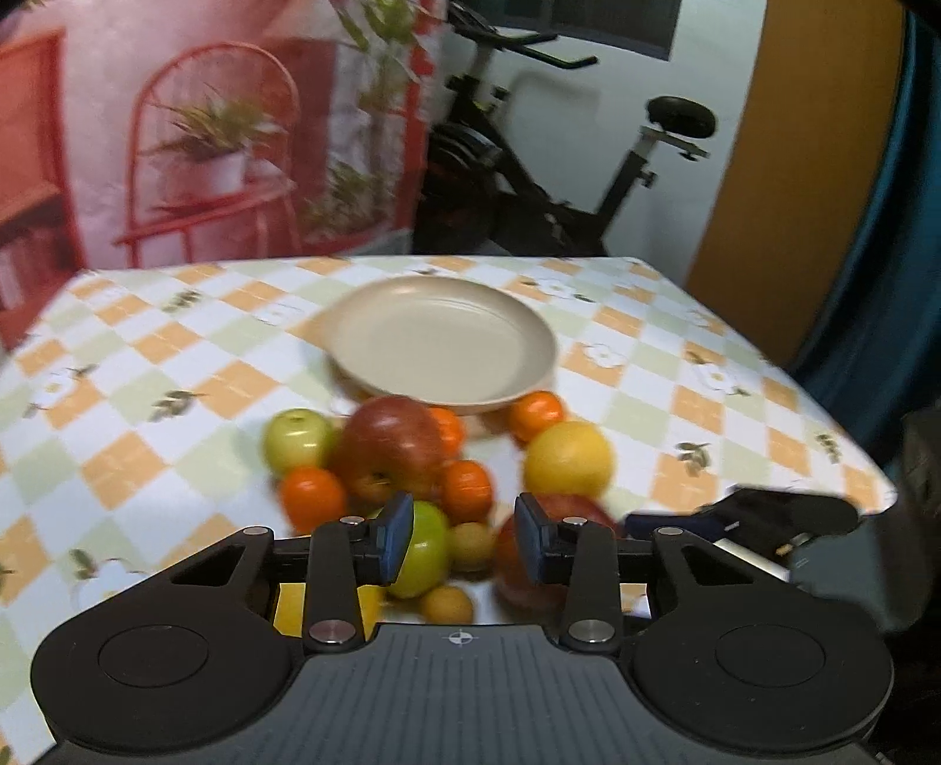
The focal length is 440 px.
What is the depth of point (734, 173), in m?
0.69
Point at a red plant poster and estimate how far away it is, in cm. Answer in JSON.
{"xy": [168, 131], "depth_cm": 57.0}
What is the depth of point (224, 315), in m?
0.39
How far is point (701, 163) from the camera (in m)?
1.15
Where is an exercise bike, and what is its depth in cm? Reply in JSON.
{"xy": [462, 210], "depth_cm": 138.8}
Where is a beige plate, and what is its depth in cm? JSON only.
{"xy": [462, 346], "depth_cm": 39.1}
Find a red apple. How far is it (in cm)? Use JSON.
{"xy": [390, 447], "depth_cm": 22.0}
